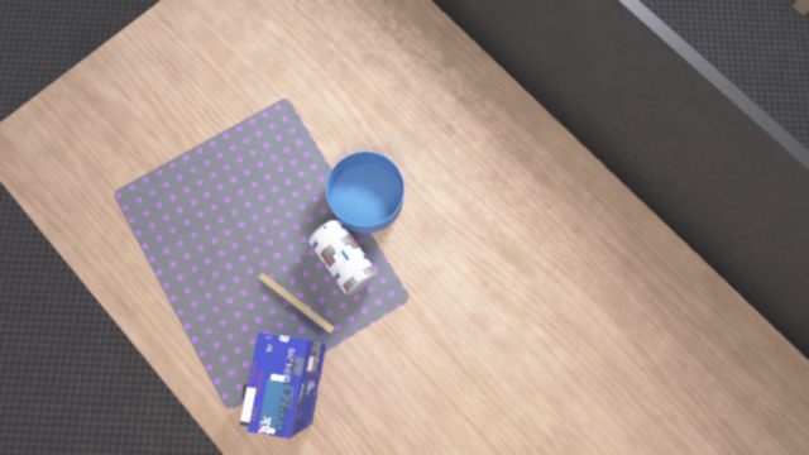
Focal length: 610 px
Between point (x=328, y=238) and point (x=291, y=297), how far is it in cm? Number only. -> 13.0
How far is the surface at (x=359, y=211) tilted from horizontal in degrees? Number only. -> 0
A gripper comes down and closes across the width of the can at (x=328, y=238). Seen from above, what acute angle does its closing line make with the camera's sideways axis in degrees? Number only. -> 37
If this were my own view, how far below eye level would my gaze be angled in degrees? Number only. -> 77
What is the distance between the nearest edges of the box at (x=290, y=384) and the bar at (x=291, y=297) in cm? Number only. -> 2.1
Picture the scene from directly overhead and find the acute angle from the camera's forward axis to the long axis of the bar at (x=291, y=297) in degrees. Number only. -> 55
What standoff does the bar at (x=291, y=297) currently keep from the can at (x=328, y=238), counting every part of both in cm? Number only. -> 5.9
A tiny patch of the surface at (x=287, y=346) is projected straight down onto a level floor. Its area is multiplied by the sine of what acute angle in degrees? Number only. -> 90
